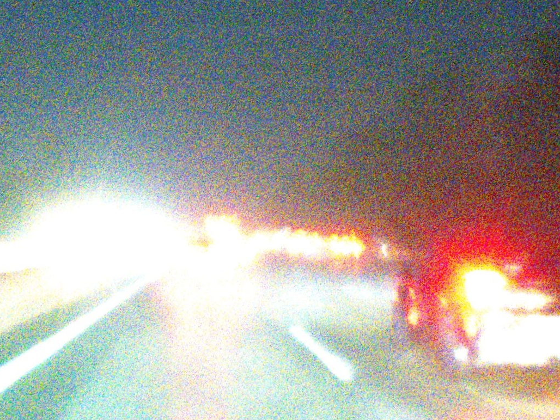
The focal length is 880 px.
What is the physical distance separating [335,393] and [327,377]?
1.22 metres

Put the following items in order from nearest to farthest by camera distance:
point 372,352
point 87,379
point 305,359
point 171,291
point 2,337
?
point 87,379
point 305,359
point 372,352
point 2,337
point 171,291

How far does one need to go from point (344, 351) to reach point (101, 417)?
5939mm

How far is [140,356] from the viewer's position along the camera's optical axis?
12.1 metres

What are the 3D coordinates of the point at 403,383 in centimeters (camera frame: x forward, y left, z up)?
(1015, -141, -190)

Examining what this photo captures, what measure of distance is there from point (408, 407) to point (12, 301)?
32.4 feet

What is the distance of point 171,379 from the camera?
10.0m

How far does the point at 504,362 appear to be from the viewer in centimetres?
853

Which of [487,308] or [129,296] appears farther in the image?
[129,296]

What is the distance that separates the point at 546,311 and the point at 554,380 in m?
0.61

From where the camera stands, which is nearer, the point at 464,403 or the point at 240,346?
the point at 464,403

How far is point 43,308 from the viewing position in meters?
18.4

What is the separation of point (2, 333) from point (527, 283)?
919 cm

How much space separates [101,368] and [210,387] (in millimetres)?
1853

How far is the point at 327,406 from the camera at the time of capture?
8.58m

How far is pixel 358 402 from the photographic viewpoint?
8789 mm

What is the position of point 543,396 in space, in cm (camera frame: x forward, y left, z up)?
(906, -266, -181)

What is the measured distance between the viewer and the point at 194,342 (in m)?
13.5

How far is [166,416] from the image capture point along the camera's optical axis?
7.95m

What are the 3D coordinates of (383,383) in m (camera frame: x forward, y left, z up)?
(9.92, -1.15, -1.85)

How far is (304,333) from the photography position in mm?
15161

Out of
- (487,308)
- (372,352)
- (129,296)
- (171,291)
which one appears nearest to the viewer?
(487,308)

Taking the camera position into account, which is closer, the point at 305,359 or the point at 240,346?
the point at 305,359
